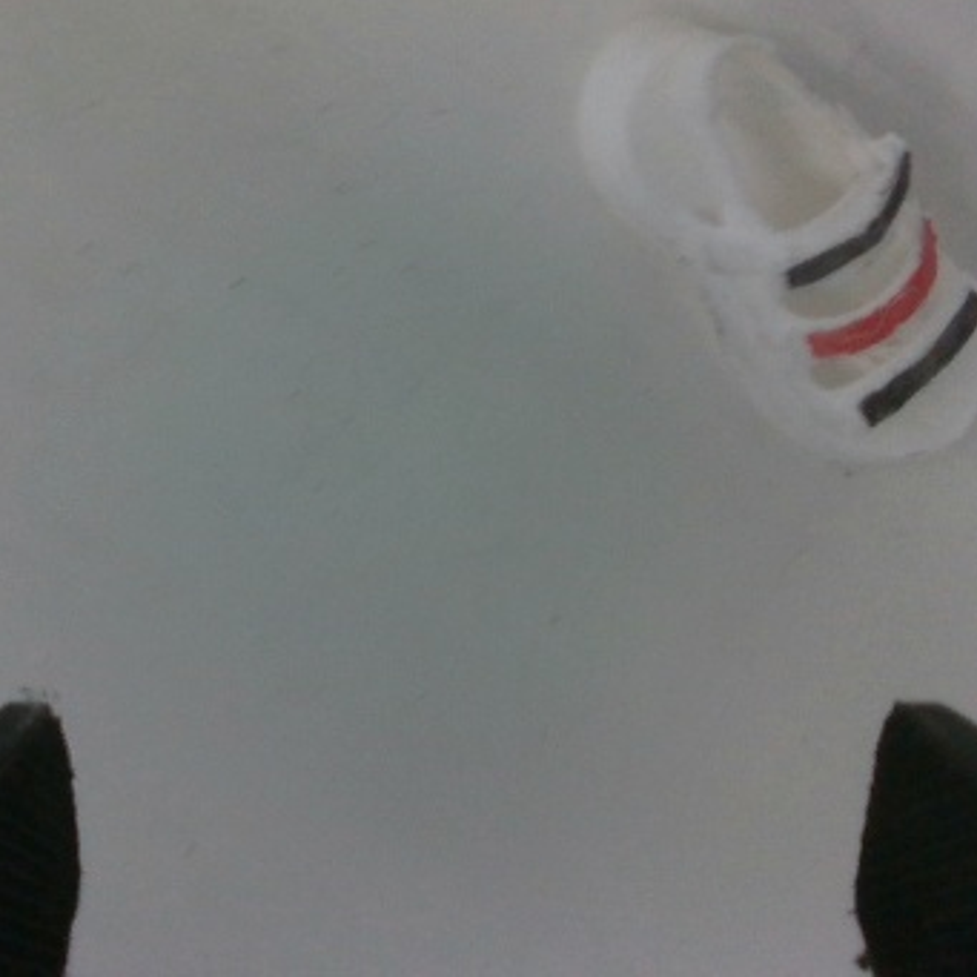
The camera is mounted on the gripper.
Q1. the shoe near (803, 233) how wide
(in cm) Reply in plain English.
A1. Edge to edge, the shoe near (803, 233) spans 5.7 centimeters.

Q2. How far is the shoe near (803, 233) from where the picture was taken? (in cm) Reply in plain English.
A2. From where the picture was taken, the shoe near (803, 233) is about 27.5 centimeters away.

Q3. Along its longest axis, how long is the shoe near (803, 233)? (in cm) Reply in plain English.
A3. Physically, the shoe near (803, 233) is about 12.9 centimeters in length.

